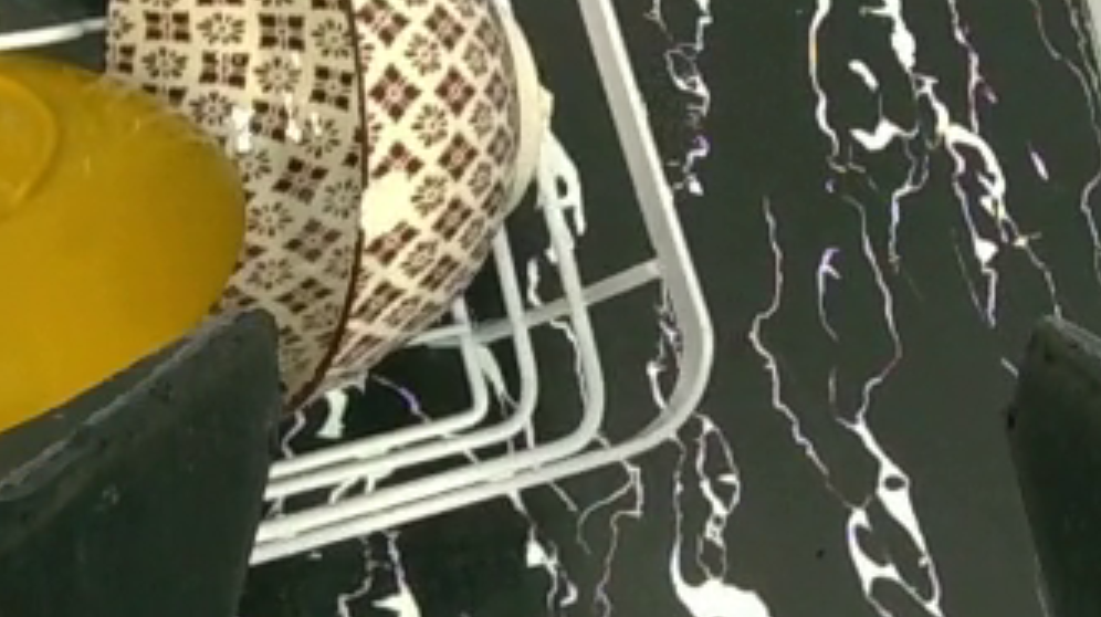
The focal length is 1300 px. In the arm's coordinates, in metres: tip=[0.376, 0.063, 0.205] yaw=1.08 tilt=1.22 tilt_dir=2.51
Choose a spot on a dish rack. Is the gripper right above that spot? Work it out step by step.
Dish rack: at (349, 482)
Going straight down, the gripper lands at: (372, 500)
Error right in the picture: about -0.005 m
Error up in the picture: about 0.004 m
Picture right, in the arm's axes = (cos(yaw), sin(yaw)) = (cos(1.08), sin(1.08)) = (0.471, 0.882)
Picture up, in the arm's axes = (-sin(yaw), cos(yaw)) = (-0.882, 0.471)
Move = error right * picture right + error up * picture up = -0.005 * (0.471, 0.882) + 0.004 * (-0.882, 0.471) = (-0.006, -0.003) m
Target = tip + move = (0.376, 0.063) + (-0.006, -0.003) = (0.370, 0.060) m
Length of the move = sqrt((-0.006)^2 + (-0.003)^2) = 0.007 m
Lined up (within 0.02 m)? 0.007 < 0.02, so yes
